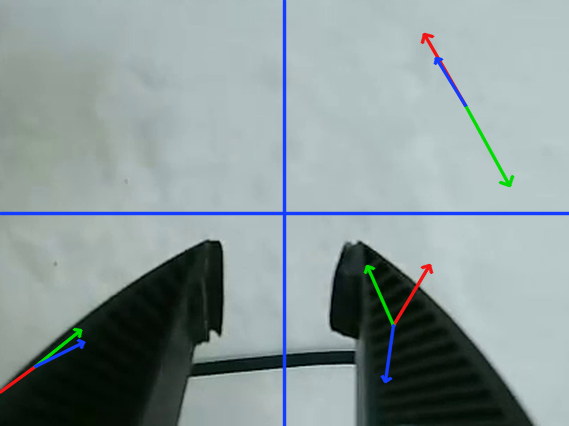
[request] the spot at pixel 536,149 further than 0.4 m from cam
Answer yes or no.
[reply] no
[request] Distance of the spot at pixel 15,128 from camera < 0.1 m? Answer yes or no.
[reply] no
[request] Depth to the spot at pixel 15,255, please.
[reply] 0.250 m
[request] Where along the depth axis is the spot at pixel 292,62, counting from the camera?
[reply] 0.223 m
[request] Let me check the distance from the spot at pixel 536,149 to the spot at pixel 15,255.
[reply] 0.202 m
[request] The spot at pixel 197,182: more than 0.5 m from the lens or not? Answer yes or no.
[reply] no
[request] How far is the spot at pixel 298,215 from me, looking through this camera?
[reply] 0.241 m
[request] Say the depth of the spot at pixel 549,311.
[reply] 0.248 m
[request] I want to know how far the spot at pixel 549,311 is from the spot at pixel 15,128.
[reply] 0.212 m
